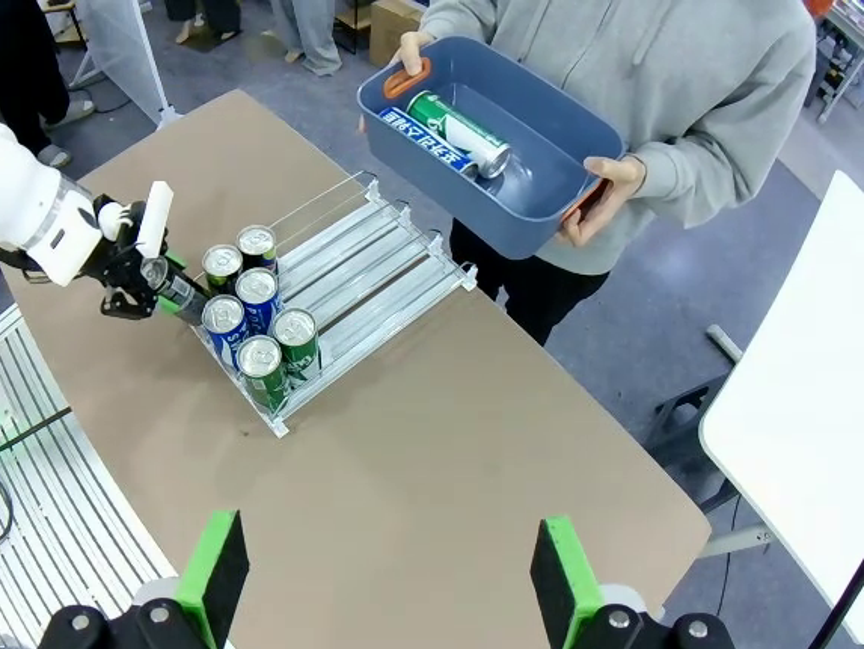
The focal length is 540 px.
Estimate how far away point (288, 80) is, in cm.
224.0
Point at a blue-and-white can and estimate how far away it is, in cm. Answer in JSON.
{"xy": [225, 320], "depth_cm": 62.0}
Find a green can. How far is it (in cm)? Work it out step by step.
Pixel: (296, 328)
Opposite edges: (282, 351), (317, 339)
Size in pixels = √((317 − 282)² + (351 − 339)²) = 37 px
True size ≈ 4.4 cm
Depth = focal length × true size ÷ size in pixels = 540 × 4.4 ÷ 37 = 64.2 cm
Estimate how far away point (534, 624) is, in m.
0.63
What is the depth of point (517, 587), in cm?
64.9
